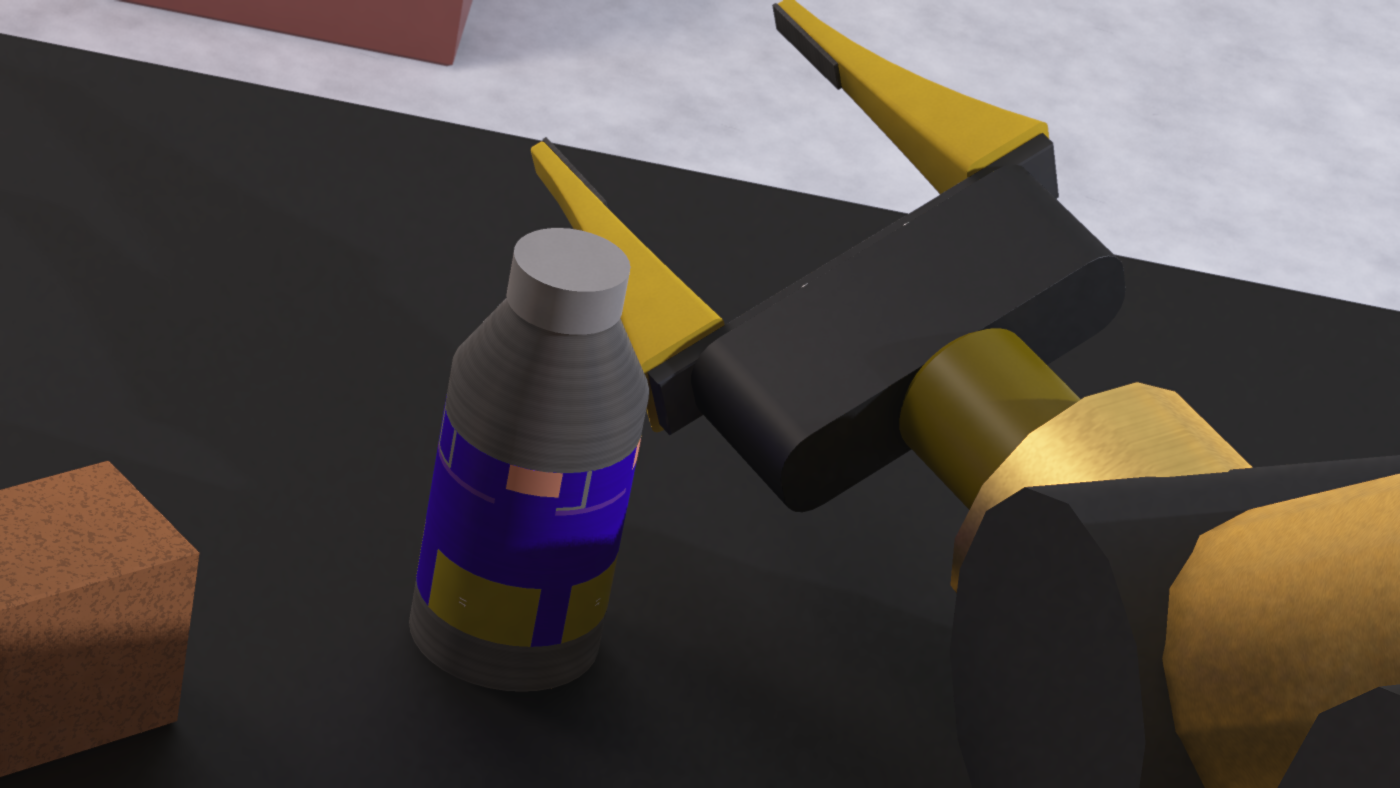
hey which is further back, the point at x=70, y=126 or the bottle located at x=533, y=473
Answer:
The point at x=70, y=126.
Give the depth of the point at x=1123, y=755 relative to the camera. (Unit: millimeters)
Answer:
Approx. 1031 mm.
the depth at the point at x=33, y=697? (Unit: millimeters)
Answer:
Approx. 1063 mm.
